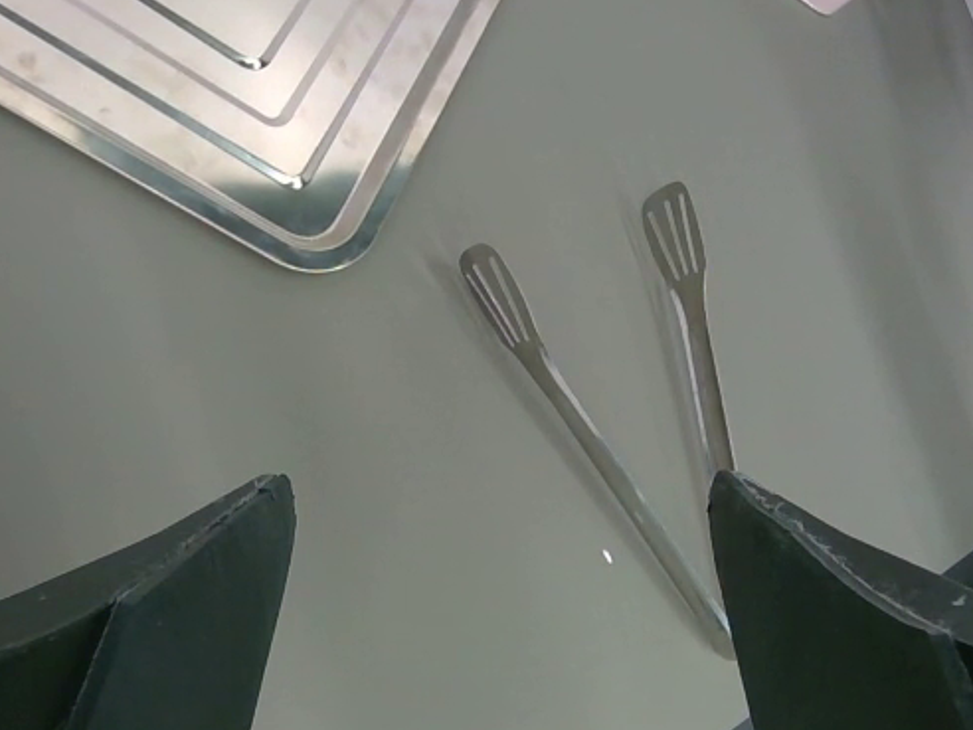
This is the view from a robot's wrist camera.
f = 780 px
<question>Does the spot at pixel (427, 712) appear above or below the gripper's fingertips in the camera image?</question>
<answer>Below.</answer>
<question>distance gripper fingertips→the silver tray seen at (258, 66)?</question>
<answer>About 0.314 m.</answer>
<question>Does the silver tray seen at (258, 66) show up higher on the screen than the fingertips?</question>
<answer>Yes.</answer>
